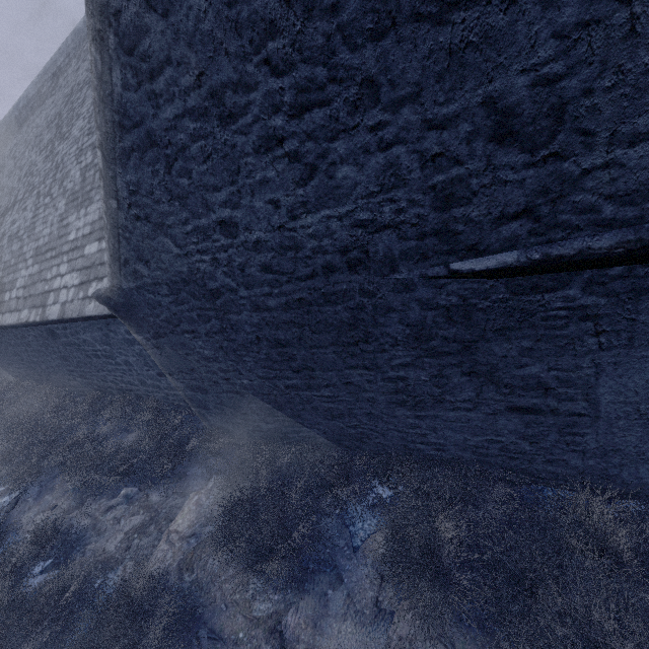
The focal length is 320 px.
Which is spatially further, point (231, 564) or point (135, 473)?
point (135, 473)

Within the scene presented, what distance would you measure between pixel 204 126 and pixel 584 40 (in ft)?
7.76

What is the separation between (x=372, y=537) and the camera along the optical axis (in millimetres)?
3758

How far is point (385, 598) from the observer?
3.26 m

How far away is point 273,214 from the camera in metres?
2.73

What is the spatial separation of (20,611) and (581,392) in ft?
23.0

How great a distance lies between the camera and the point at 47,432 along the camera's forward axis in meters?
8.03

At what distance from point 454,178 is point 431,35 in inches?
29.5

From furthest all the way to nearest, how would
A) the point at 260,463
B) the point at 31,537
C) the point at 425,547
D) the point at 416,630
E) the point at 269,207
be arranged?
the point at 31,537 > the point at 260,463 > the point at 425,547 > the point at 416,630 > the point at 269,207

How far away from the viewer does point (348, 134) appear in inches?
85.0

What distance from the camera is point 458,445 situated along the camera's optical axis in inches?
144

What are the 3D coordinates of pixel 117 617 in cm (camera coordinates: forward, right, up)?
(386, -247, -348)

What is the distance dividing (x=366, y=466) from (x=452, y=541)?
1.26 m

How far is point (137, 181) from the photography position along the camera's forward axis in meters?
3.05

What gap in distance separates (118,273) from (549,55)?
14.7 feet

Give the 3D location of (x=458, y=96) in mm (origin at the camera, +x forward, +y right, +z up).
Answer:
(1836, 760, 1288)

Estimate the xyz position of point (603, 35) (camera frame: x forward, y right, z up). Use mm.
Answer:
(1515, 1304, 1347)

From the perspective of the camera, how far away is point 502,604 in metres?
2.86

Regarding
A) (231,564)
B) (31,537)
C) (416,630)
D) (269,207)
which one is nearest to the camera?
(269,207)

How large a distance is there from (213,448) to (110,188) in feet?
14.0

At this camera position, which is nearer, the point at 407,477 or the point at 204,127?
the point at 204,127

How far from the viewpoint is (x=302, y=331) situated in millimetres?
3467

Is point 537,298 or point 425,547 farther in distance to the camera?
point 425,547
